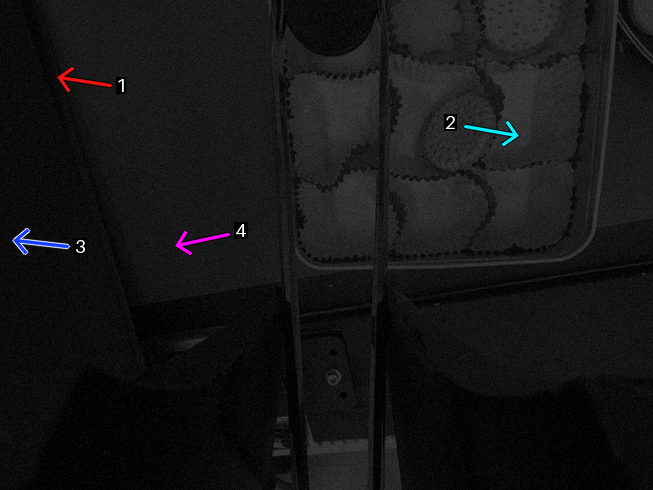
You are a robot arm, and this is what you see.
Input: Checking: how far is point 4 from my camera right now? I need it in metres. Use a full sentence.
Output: The camera sees point 4 at a depth of 0.325 m.
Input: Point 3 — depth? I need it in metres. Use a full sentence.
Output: As far as I can tell, point 3 is 0.300 m from the camera.
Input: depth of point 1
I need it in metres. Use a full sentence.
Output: In this image, the depth of point 1 is roughly 0.292 m.
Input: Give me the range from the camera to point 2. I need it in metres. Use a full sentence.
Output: From the viewpoint of this photo, point 2 is 0.262 m away.
